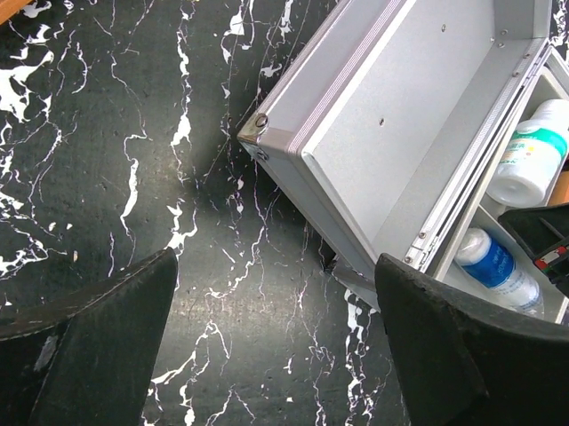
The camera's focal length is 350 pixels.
[request] Test item: indicate whether the lid seen at (400, 115) is located left or right of the gripper.
[reply] right
